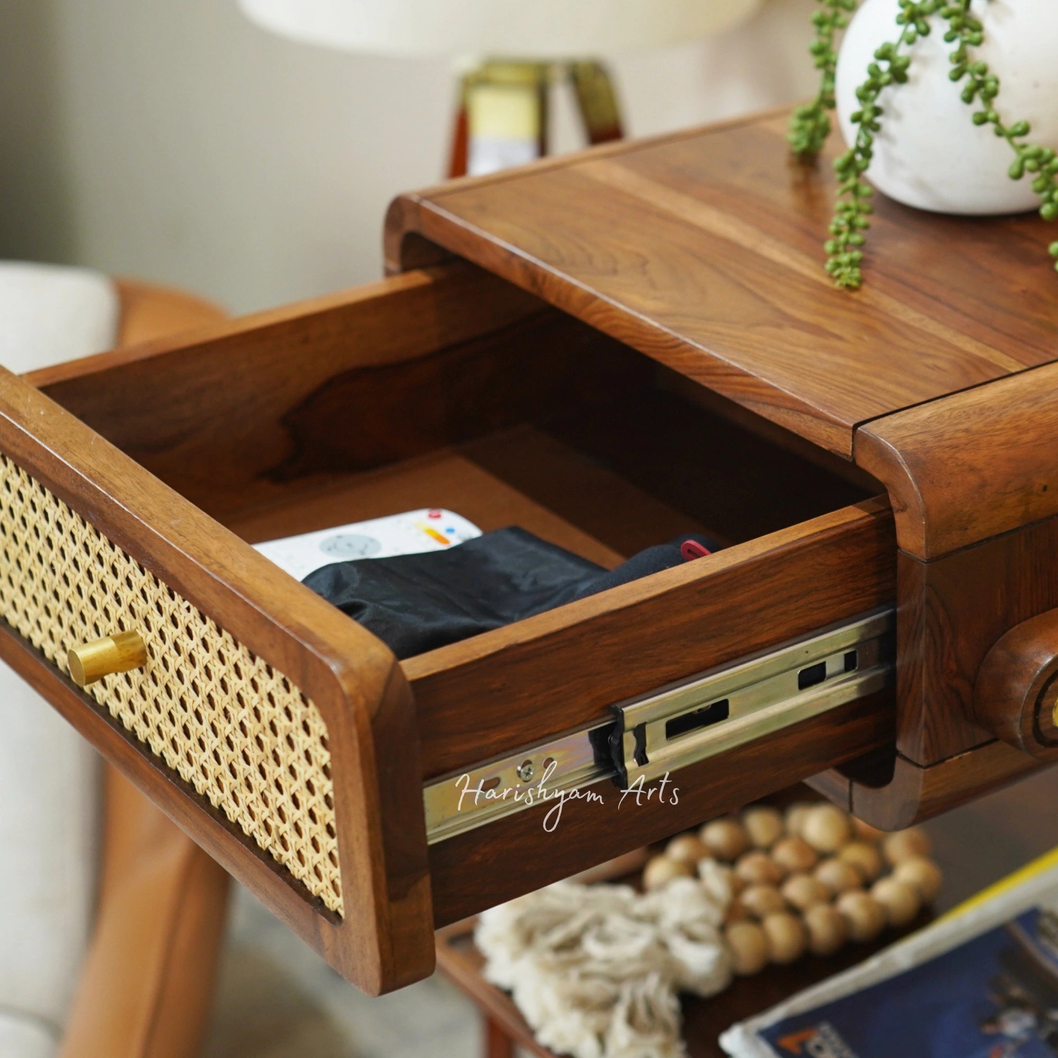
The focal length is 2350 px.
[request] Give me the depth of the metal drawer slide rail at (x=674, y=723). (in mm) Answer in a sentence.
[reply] That's 854 millimeters.
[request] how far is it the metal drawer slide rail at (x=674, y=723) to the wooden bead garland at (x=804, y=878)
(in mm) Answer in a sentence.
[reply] They're about 445 millimeters apart.
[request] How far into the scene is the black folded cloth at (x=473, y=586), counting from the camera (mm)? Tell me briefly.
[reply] 958 millimeters, roughly.
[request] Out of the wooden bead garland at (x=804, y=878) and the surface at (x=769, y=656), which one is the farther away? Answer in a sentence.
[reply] That would be the wooden bead garland at (x=804, y=878).
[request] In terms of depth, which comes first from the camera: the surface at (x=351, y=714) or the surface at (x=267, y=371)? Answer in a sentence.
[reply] The surface at (x=351, y=714) is closer to the camera.
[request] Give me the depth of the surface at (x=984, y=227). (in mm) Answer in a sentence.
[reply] I'd say 1032 millimeters.
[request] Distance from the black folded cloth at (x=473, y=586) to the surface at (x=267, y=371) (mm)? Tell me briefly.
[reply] Looks like 154 millimeters.
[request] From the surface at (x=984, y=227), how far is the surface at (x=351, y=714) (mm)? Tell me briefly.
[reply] approx 419 millimeters
